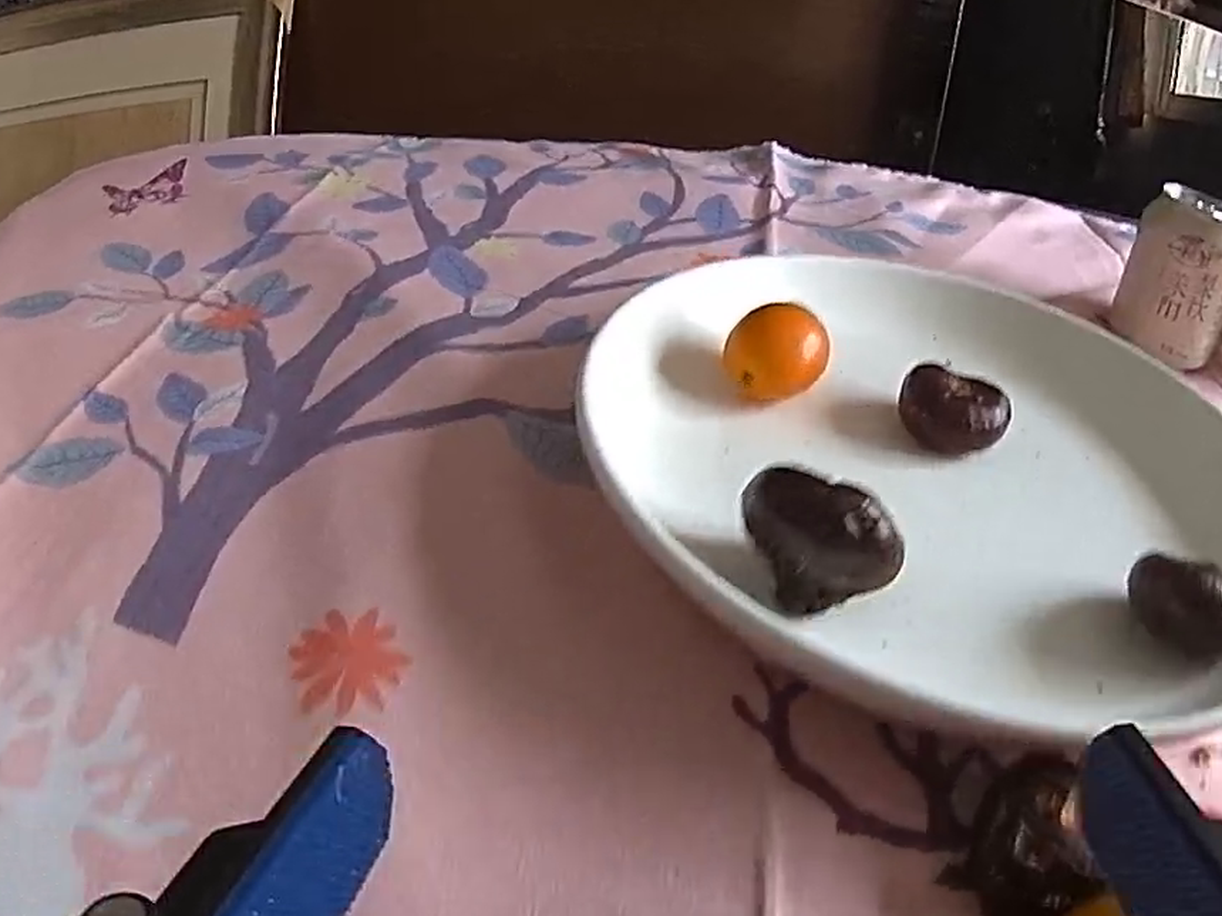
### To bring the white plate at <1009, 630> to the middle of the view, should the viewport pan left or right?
right

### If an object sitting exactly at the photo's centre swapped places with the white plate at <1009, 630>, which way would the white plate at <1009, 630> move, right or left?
left

